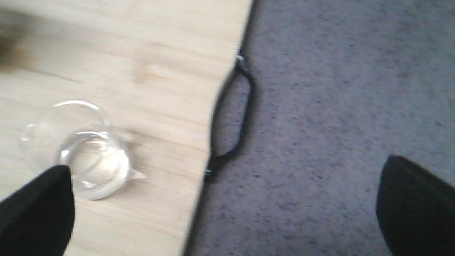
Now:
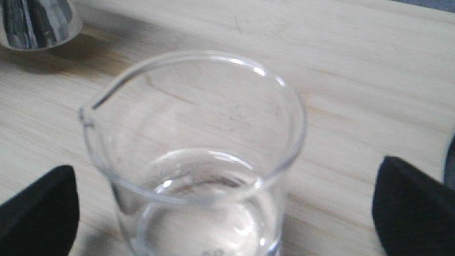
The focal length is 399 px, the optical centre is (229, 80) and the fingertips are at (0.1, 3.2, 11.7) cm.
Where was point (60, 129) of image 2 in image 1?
[5, 113]
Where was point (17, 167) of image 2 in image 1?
out of view
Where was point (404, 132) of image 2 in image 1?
[199, 83]
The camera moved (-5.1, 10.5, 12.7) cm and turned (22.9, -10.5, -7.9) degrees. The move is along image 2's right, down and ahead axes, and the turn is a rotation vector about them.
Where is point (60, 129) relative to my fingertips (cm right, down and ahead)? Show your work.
Same point in image 1: (5, 113)
Lens distortion: small
Without the rotation = (5, 113) rotated by (-22.9, 10.5, 7.9) degrees = (63, 249)
Shift in y = 249 - 129 = 120 px
Pixels from centre = 249 - 80 = 169 px
Depth = (focal length * move down - pixels from centre * move ahead) / shift = (399 * 10.5 - 169 * 12.7) / 120 = (4189.5 - 2146.3) / 120 = 2043.2 / 120 = 17.0 cm
Right of the camera = (x - centre x) * depth / focal length = (60 - 229) * 17.0 / 399 = -7.2 cm
Down from the camera = (y - centre y) * depth / focal length = (129 - 80) * 17.0 / 399 = 2.1 cm
Offset = (right, down, depth) - fingertips = (-7.2, 2.1, 17.0) - (0.1, 3.2, 11.7) = (-7.3, -1.1, 5.3) cm
Between the fingers? no
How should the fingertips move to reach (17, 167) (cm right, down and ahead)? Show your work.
Same point in image 1: out of view, so can't triangulate
Depth ≈ 14.7 cm
Right of the camera = (x - centre x) * depth / focal length = (17 - 229) * 14.7 / 399 = -7.8 cm
Down from the camera = (y - centre y) * depth / focal length = (167 - 80) * 14.7 / 399 = 3.2 cm
Offset = (right, down, depth) - fingertips = (-7.8, 3.2, 14.7) - (0.1, 3.2, 11.7) = (-7.9, 0.0, 3.0) cm
Between the fingers? no
